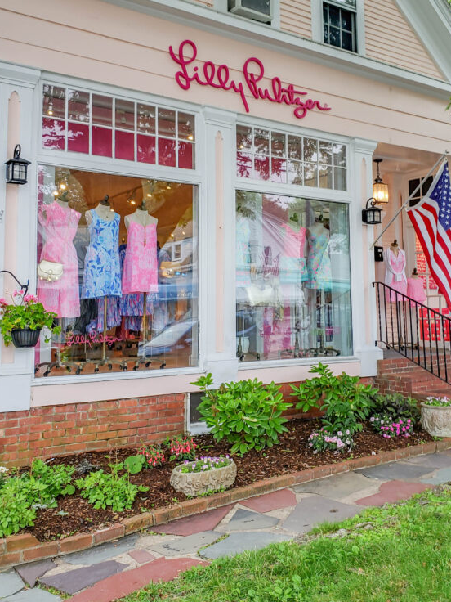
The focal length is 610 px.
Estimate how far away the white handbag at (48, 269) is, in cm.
608.6
